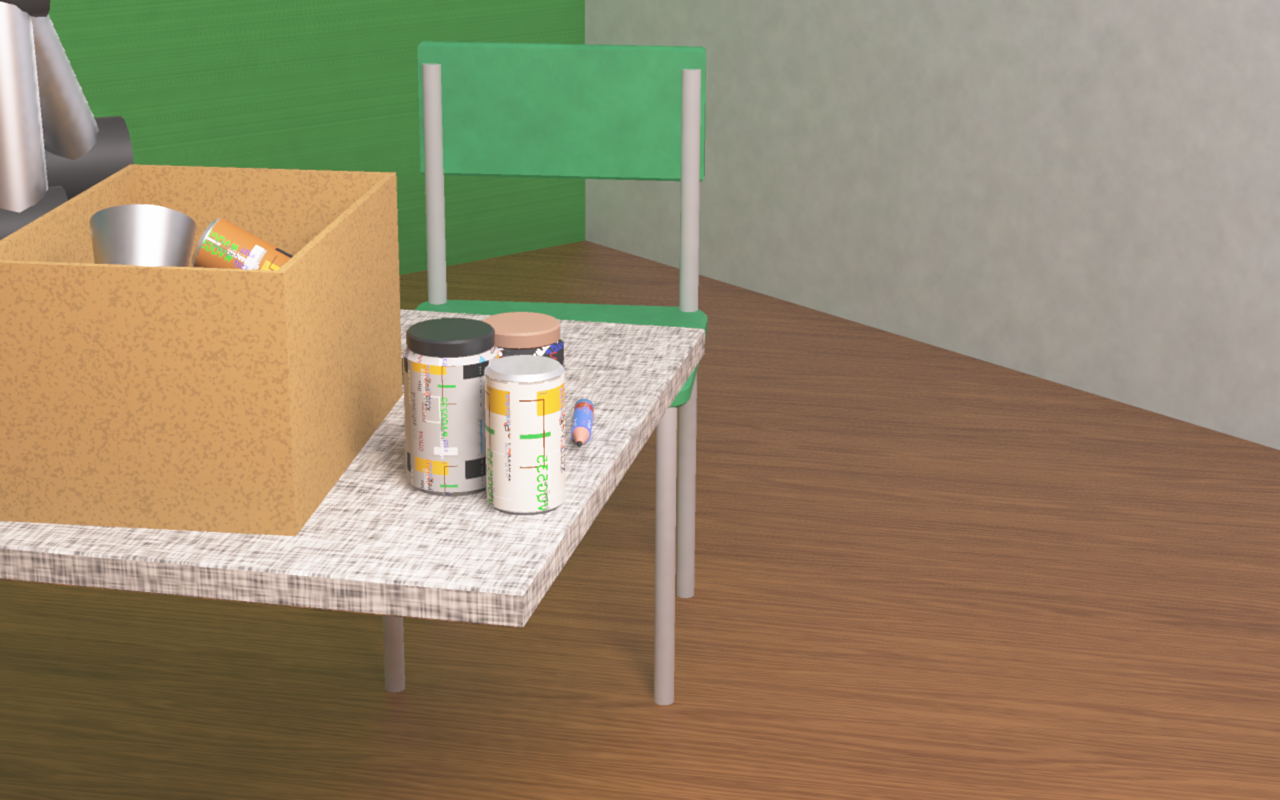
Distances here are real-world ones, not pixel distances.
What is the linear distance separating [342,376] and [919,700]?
1392mm

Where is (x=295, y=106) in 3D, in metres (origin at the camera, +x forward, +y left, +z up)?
(4.967, 0.784, 0.668)

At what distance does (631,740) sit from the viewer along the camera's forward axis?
2.924m

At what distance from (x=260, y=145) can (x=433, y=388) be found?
10.608ft

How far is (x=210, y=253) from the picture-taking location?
1947 mm

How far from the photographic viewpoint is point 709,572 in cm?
348.6

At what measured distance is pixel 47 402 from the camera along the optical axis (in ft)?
5.775

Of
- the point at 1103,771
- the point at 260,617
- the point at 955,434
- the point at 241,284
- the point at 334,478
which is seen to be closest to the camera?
the point at 241,284

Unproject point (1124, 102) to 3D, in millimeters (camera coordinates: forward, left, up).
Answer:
(4191, -930, 571)

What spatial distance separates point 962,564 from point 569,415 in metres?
1.588

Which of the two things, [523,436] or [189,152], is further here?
[189,152]

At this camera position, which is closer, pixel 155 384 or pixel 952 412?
pixel 155 384

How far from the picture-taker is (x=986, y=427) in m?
4.185

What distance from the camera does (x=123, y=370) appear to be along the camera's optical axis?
174.3 centimetres

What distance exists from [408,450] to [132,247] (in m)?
0.285

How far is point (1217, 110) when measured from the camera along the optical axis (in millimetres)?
4029

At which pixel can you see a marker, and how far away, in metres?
[582,422], 1.990 metres

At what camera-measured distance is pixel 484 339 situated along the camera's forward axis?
182.9 cm
